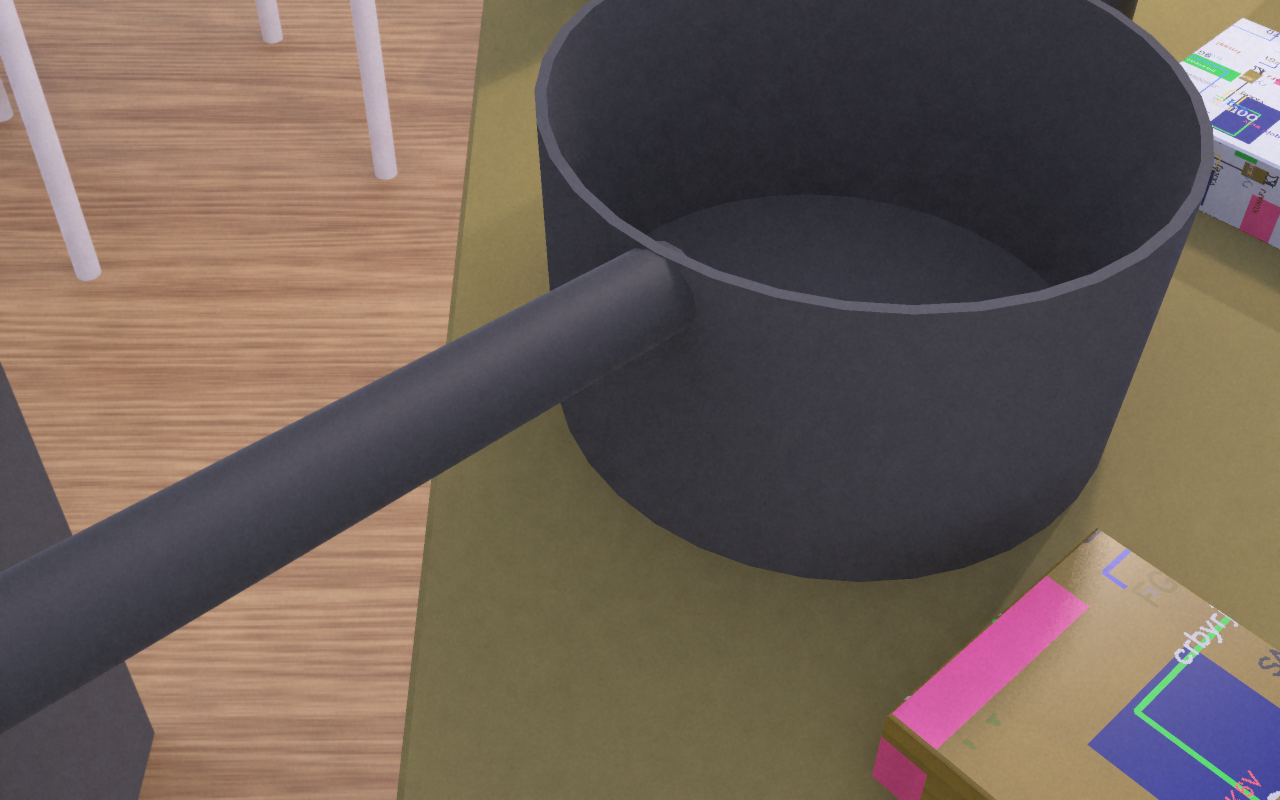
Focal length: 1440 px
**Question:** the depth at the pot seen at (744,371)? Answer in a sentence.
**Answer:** That's 329 mm.

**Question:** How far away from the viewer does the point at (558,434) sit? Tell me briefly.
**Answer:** 411 mm from the camera.

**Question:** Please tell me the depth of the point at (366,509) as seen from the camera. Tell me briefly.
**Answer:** Approximately 259 mm.

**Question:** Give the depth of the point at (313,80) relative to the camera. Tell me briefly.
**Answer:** Depth: 1977 mm.

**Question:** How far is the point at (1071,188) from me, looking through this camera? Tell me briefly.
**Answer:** Maybe 431 mm.

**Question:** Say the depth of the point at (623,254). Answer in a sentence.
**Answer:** That's 321 mm.

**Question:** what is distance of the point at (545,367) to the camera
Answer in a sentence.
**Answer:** It's roughly 288 mm from the lens.

